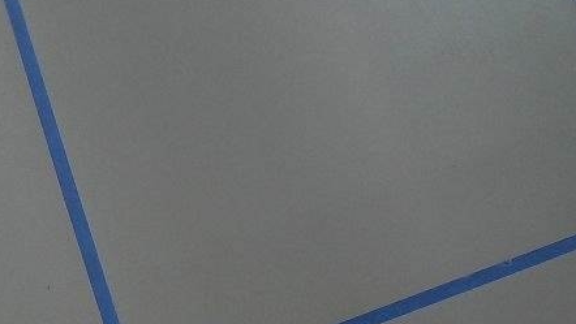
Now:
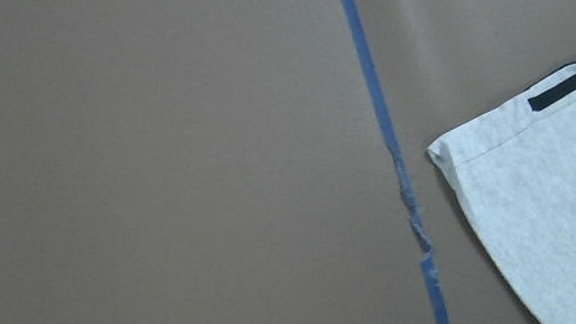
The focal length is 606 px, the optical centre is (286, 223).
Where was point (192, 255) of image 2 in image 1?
[399, 87]
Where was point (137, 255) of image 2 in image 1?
[353, 94]
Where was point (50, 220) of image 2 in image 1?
[274, 75]
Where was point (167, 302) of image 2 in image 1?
[386, 130]
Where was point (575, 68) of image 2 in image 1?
out of view
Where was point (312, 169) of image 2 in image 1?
out of view
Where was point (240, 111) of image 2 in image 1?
out of view
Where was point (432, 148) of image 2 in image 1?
out of view
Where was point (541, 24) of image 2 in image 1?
out of view
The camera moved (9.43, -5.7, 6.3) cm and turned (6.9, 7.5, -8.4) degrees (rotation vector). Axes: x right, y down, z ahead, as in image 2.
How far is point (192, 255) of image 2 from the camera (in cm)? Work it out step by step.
Same point in image 1: (399, 87)
Lens distortion: small
With the camera's turn undone = (399, 87) rotated by (-6.9, -7.5, 8.4) degrees = (330, 175)
Shift in x = 330 − 192 = 138 px
Pixels from centre = 330 − 286 = 44 px
Depth = (focal length × move right − pixels from centre × move ahead) / shift = (606 × 9.43 − 44 × 6.3) / 138 = (5714.58 − 277.2) / 138 = 5437.38 / 138 = 39.4 cm
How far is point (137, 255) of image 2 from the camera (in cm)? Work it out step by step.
Same point in image 1: (353, 94)
Lens distortion: small
With the camera's turn undone = (353, 94) rotated by (-6.9, -7.5, 8.4) degrees = (286, 174)
Shift in x = 286 − 137 = 149 px
Pixels from centre = 286 − 286 = 0 px
Depth = (focal length × move right − pixels from centre × move ahead) / shift = (606 × 9.43 − 0 × 6.3) / 149 = (5714.58 − 0) / 149 = 5714.58 / 149 = 38.4 cm
